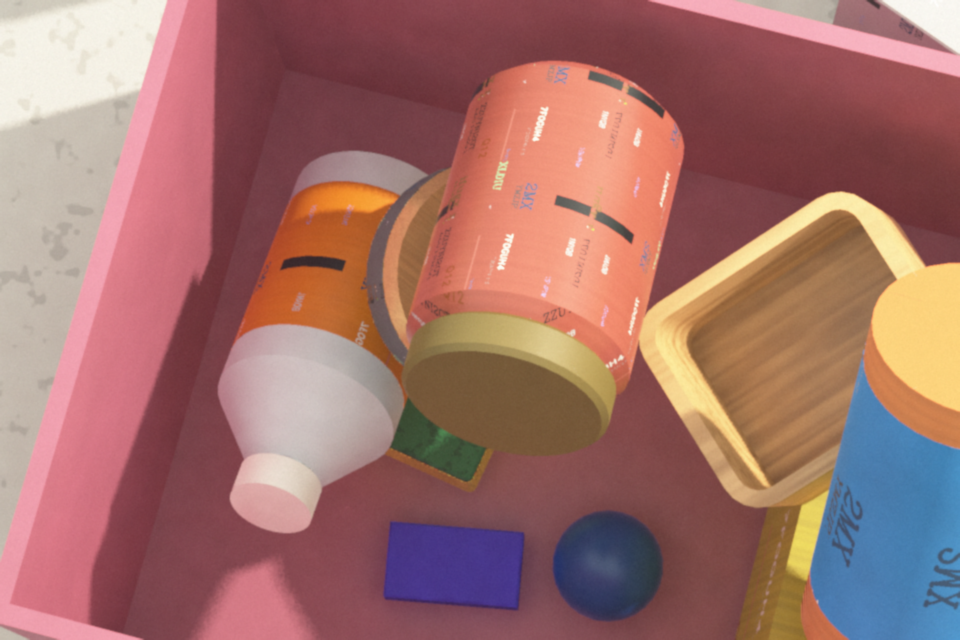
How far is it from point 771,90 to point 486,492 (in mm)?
218

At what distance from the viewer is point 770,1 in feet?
4.00

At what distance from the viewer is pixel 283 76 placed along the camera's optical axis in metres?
1.22

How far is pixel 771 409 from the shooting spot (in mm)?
1075

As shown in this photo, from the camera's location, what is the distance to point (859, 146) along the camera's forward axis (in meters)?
1.10

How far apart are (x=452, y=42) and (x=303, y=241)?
3.67 inches

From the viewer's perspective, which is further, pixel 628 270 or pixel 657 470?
pixel 657 470

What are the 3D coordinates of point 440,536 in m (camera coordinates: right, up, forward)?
(-0.015, -0.084, 1.166)

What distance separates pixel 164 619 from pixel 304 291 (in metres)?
0.17

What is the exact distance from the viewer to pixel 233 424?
107.7cm

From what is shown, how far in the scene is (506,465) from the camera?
3.888 ft

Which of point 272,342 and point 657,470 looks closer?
point 272,342

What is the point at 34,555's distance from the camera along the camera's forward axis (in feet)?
3.22

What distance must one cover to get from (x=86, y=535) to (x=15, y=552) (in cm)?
9.2

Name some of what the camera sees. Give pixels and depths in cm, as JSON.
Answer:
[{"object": "jar", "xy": [542, 259], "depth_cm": 95.7}, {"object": "bin", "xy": [778, 346], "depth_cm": 107.6}]

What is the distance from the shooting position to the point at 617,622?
3.844 feet

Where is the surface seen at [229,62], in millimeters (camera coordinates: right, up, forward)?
(-92, 94, 1098)

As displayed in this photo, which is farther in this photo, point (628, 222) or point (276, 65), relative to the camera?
point (276, 65)
